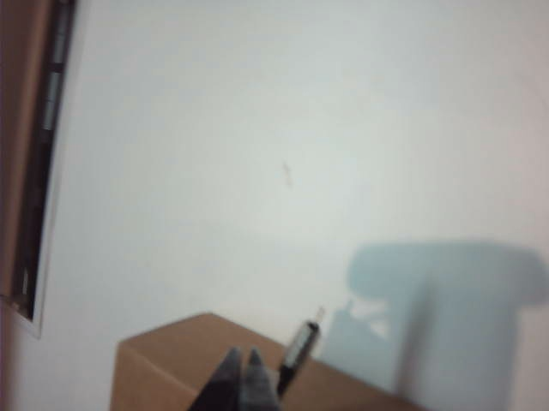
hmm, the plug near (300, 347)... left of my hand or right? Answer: right
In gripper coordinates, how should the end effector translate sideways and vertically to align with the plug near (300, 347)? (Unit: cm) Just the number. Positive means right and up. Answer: 1.6, -3.7
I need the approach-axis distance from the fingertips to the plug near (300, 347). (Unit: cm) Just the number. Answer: 3.7
